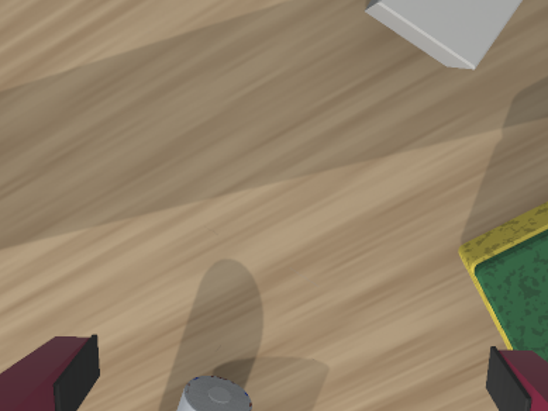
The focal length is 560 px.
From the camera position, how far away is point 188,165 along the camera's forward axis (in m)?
0.198

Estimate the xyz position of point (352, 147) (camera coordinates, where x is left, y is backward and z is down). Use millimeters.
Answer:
(-27, -193, -20)

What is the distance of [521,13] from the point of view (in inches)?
7.04

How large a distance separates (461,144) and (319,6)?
0.219ft

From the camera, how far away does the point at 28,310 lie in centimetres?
21.5

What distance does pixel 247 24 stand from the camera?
0.184 meters

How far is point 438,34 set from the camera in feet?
0.495

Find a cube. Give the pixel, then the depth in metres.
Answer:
(454, 3), 0.149 metres

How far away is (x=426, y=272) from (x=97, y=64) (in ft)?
0.446

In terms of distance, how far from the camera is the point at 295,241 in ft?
0.666

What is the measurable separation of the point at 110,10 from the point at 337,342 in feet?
0.466

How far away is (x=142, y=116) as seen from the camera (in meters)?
0.194

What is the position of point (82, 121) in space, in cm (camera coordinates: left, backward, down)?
(6.6, -19.5, -2.9)

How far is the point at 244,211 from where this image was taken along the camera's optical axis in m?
0.201
